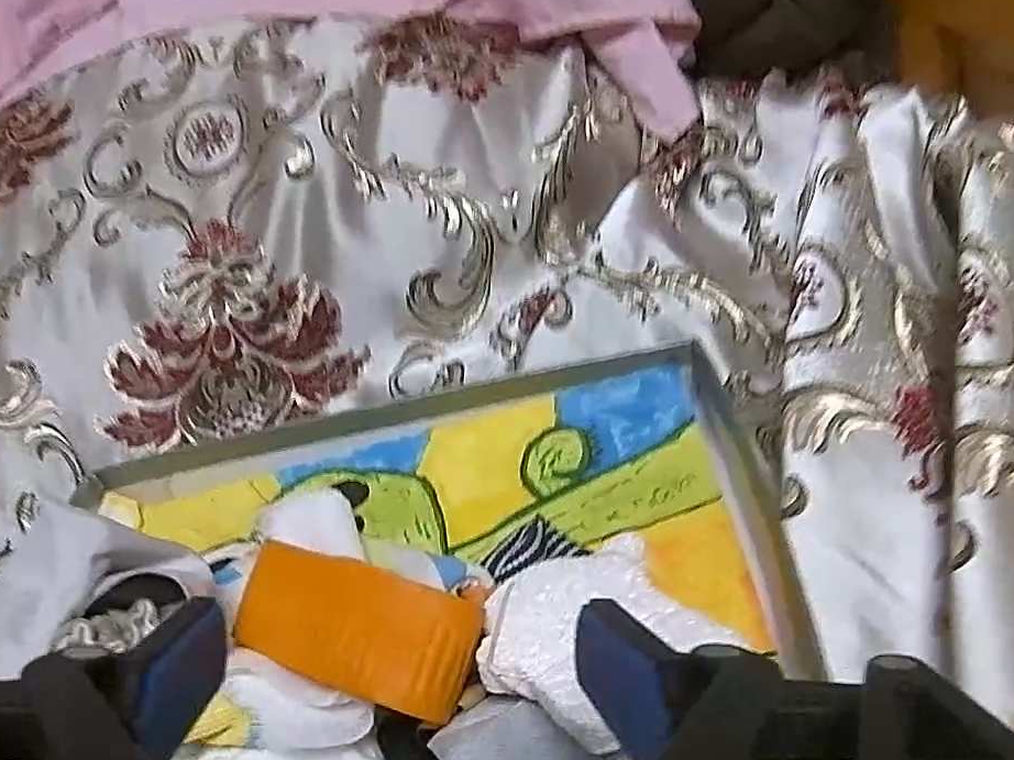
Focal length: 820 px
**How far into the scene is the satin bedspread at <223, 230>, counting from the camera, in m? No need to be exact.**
0.50 metres

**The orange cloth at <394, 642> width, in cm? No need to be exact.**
4 centimetres

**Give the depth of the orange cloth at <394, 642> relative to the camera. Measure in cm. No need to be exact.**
24 centimetres

